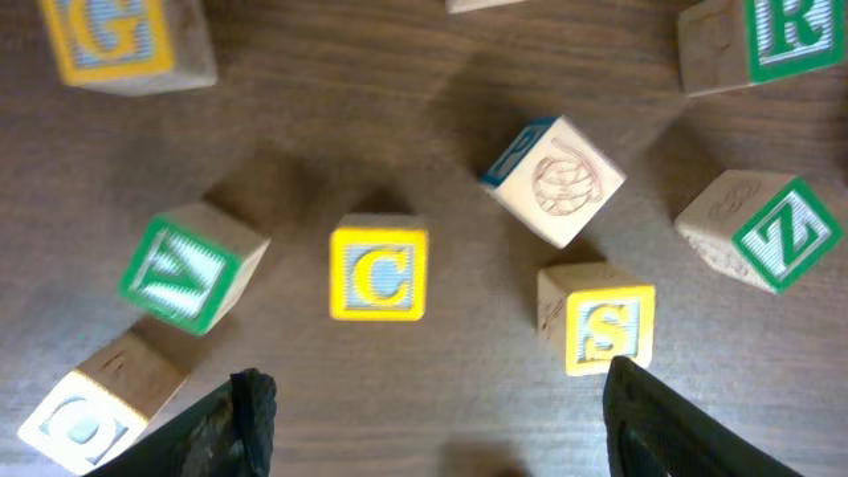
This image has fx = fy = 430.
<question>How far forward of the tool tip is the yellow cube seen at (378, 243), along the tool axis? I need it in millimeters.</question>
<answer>Approximately 49 millimetres.</answer>
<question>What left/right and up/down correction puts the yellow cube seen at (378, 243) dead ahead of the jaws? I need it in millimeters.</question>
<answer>Move 13 millimetres left and 12 millimetres up to align with the yellow cube seen at (378, 243).</answer>
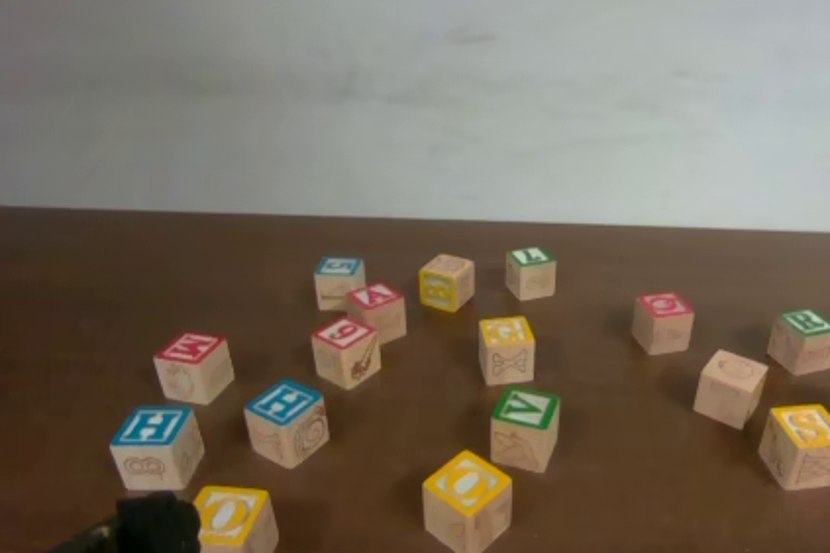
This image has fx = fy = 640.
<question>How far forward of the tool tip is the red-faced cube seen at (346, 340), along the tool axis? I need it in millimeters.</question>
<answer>Approximately 273 millimetres.</answer>
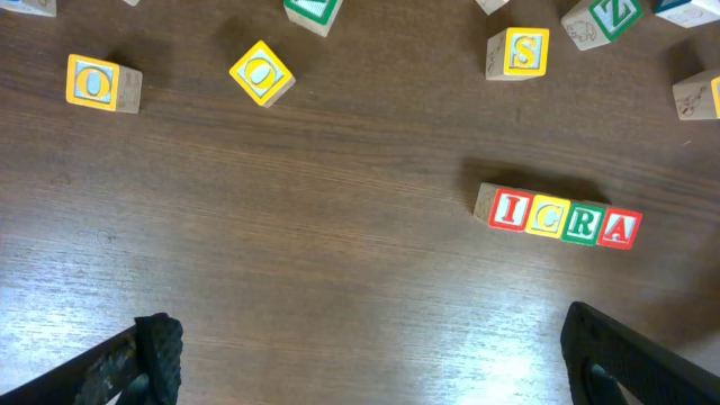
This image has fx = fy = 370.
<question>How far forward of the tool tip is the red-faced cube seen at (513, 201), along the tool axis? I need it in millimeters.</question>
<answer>Approximately 174 millimetres.</answer>
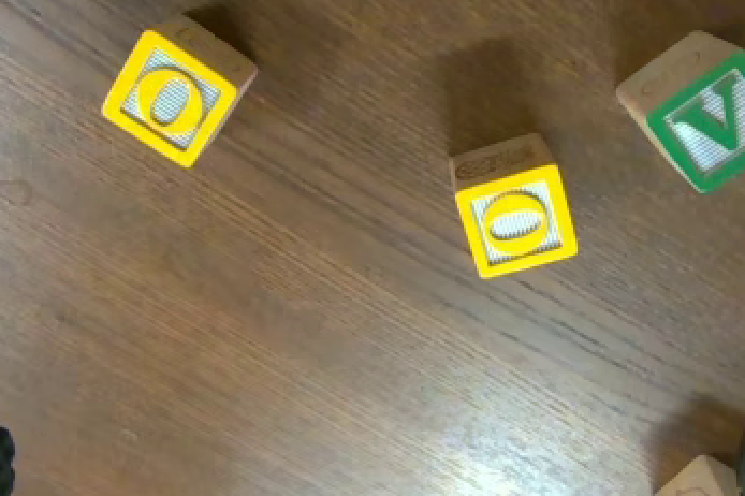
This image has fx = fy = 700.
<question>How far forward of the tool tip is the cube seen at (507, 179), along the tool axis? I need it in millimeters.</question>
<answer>Approximately 111 millimetres.</answer>
